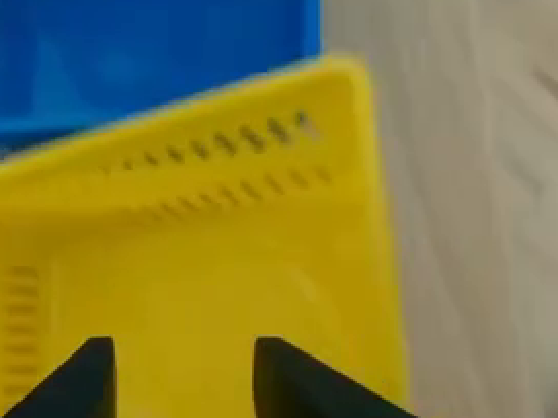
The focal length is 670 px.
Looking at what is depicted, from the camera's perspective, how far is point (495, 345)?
245 millimetres

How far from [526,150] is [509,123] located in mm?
18

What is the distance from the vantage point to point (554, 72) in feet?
1.403

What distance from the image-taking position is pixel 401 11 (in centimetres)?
28.1

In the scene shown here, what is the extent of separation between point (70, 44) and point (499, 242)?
18.7cm

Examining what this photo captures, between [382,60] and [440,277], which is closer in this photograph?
[440,277]

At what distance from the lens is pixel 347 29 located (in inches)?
11.08

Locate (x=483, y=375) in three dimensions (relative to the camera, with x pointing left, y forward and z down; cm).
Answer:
(-6.7, 24.3, 5.7)

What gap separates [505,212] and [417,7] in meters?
0.087

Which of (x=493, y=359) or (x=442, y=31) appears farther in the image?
(x=442, y=31)

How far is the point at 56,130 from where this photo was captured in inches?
8.17

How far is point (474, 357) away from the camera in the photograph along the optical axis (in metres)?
0.244

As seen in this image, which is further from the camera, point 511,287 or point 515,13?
point 515,13

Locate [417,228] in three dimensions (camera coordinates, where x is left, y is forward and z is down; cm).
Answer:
(-4.8, 25.7, 0.8)

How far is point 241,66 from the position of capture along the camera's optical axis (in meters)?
0.269

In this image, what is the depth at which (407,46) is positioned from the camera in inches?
10.91

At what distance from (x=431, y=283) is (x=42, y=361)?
14.9cm

